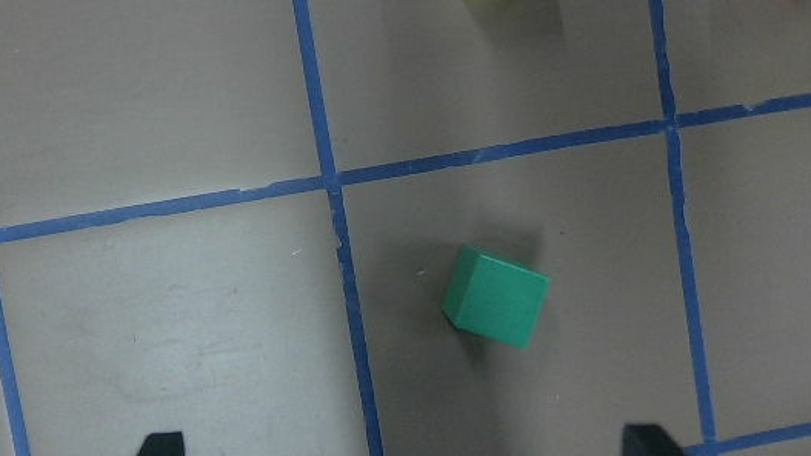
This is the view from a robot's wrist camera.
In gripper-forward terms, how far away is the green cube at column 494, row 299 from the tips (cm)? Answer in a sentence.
Projected onto the approach axis, the distance from the fingertips to the green cube at column 494, row 299 comes to 28.3cm.
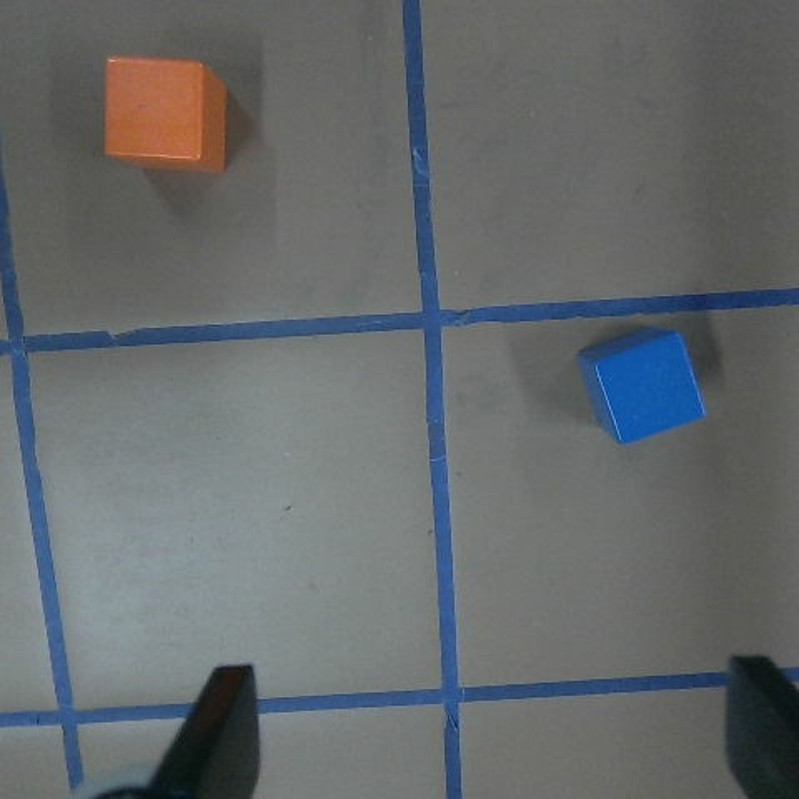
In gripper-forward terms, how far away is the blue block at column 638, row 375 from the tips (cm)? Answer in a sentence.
Projected onto the approach axis, the distance from the fingertips to the blue block at column 638, row 375 comes to 25.6cm.
